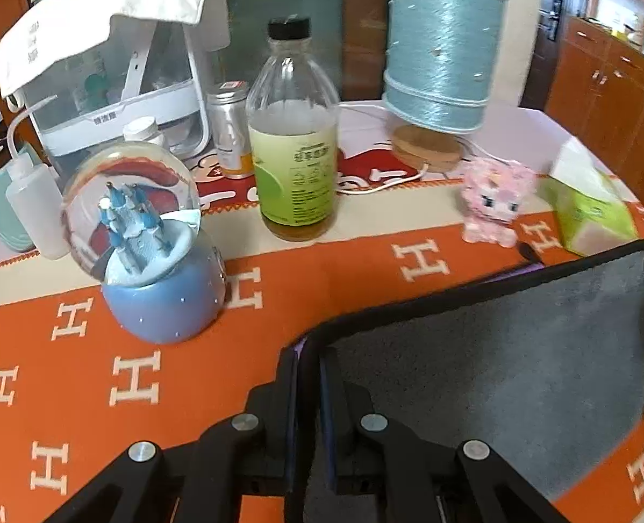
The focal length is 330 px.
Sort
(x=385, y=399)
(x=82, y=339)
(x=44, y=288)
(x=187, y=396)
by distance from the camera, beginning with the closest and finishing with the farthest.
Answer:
1. (x=385, y=399)
2. (x=187, y=396)
3. (x=82, y=339)
4. (x=44, y=288)

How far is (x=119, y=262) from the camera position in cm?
19.0

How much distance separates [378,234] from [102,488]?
30.6 centimetres

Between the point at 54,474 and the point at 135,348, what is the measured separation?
141 mm

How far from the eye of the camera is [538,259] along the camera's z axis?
1.002ft

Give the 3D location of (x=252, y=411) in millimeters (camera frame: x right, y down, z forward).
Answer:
(-18, 40, 81)

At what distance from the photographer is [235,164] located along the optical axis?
370 mm

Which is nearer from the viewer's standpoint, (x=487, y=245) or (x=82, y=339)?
(x=82, y=339)

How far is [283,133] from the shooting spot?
227mm

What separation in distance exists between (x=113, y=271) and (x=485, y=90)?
40.5 centimetres

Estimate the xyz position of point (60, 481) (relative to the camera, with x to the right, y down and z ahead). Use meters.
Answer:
(-0.204, 0.173, 0.154)

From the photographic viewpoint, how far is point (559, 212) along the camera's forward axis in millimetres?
342

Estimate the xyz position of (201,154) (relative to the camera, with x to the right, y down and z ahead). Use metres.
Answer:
(-0.166, -0.152, 0.426)

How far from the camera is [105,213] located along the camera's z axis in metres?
0.172

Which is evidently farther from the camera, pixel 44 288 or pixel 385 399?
pixel 44 288

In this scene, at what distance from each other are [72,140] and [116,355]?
296mm

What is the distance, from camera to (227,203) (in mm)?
354

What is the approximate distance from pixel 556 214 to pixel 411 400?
36.4cm

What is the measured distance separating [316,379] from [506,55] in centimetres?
73.9

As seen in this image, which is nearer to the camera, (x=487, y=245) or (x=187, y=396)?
(x=187, y=396)

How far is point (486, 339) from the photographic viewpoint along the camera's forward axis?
17.1cm

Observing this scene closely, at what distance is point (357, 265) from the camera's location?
299 mm

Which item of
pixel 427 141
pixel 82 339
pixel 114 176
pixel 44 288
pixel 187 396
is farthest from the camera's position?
pixel 427 141
